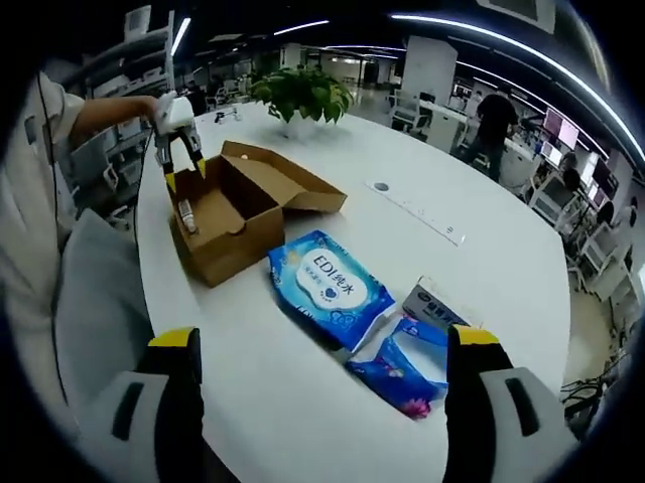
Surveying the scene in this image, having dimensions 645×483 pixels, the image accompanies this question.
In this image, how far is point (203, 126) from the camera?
1.03m

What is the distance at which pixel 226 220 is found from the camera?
1.367 ft

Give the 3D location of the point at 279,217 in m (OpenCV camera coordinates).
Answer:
(-0.068, -0.032, 0.328)

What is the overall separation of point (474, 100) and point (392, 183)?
538.3 centimetres

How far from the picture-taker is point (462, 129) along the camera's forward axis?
85.45 inches

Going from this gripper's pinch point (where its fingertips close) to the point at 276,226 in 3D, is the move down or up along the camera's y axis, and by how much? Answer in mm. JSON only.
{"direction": "up", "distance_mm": 73}

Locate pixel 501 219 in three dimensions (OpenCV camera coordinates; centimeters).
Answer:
(56.1, -5.7, 49.4)

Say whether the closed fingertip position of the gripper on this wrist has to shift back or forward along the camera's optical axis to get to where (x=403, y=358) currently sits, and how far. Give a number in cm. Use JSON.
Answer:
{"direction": "forward", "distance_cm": 6.8}

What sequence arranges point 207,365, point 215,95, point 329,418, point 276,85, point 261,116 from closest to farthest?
point 329,418 < point 207,365 < point 276,85 < point 261,116 < point 215,95

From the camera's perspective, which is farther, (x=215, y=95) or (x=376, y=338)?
(x=215, y=95)

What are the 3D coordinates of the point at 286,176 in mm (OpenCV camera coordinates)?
(-94, -158, 526)

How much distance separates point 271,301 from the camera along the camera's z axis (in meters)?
0.30

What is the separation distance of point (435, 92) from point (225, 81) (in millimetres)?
5747

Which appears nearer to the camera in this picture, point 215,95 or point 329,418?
point 329,418

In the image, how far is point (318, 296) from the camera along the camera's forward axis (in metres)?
0.27

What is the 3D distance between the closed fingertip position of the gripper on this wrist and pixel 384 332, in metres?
0.13

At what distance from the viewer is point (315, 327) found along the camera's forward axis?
25.2cm

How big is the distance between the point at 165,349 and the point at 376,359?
21.6cm

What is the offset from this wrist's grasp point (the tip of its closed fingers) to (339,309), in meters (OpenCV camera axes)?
(0.009, 0.036, 0.132)

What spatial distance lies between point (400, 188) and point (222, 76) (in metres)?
6.69

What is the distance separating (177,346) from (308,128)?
0.84 m

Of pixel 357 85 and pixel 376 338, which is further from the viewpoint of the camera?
pixel 357 85

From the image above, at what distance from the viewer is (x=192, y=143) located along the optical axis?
1.149 ft

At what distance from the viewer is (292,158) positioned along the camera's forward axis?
644 mm

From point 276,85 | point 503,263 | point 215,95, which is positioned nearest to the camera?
point 503,263

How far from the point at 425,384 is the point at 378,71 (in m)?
6.47

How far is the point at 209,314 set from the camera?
273mm
